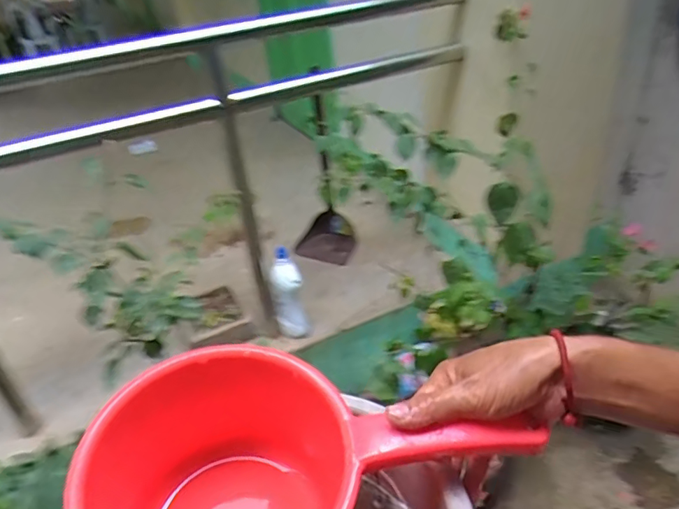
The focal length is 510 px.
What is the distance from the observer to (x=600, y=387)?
13.20 inches

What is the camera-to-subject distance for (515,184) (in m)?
1.153

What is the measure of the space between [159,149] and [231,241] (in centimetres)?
68.2

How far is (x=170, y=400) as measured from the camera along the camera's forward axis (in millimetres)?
384

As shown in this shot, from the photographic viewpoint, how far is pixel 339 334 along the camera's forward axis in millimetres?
1613

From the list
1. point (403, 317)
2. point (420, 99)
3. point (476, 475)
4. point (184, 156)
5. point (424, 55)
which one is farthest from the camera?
point (184, 156)

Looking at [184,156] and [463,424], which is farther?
[184,156]

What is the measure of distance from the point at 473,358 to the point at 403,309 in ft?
4.129

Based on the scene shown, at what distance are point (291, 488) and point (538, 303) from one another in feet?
3.466

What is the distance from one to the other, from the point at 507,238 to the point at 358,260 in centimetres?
91.4

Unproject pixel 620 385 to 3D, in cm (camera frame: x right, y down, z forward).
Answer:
(18.3, 8.5, 33.4)

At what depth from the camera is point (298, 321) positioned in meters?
1.578

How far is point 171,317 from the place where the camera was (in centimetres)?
104.0

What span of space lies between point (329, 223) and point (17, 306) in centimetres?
115.5

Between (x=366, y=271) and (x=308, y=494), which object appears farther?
(x=366, y=271)

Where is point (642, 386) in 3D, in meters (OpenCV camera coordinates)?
(0.197, 0.085, 0.332)

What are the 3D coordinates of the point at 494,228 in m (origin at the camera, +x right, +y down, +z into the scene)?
(0.368, -0.061, 1.211)

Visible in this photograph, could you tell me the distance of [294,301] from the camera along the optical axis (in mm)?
1496

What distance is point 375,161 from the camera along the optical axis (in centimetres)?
126.9

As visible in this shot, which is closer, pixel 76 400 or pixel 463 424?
pixel 463 424

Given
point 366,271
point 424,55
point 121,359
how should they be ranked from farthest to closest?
point 366,271
point 424,55
point 121,359

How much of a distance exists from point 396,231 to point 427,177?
2.317ft

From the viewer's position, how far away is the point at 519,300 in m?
1.296
